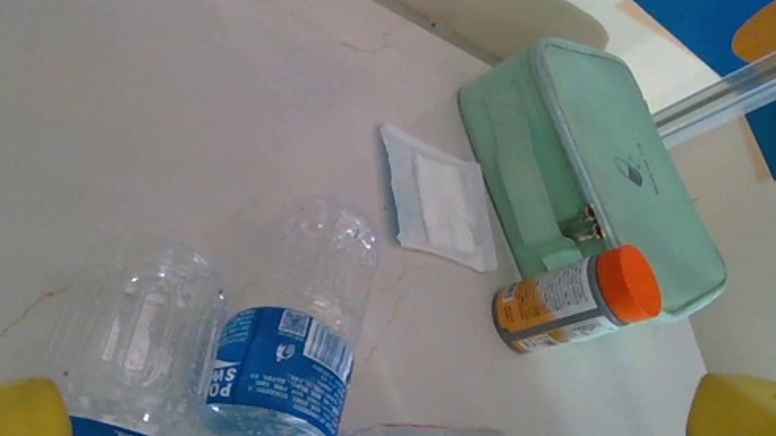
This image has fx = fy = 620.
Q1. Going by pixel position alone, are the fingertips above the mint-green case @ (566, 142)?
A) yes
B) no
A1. B)

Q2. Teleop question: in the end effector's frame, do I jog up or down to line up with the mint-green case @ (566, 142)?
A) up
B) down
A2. B)

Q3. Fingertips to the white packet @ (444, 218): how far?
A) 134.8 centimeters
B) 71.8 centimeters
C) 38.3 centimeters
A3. C)

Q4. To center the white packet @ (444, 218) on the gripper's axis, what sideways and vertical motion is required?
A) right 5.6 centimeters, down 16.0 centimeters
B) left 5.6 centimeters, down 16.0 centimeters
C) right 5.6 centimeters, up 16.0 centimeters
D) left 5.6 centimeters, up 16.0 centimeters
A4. A)

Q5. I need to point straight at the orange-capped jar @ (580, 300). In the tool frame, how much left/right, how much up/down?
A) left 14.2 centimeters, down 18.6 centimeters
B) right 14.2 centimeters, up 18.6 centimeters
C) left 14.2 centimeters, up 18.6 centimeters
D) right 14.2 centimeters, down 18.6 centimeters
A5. D)

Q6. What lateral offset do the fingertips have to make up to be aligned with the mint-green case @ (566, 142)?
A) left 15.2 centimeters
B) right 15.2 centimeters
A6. B)

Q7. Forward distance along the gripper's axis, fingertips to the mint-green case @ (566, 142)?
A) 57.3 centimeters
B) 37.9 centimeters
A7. B)

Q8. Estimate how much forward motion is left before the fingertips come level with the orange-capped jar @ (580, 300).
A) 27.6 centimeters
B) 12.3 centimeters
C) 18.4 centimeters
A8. A)

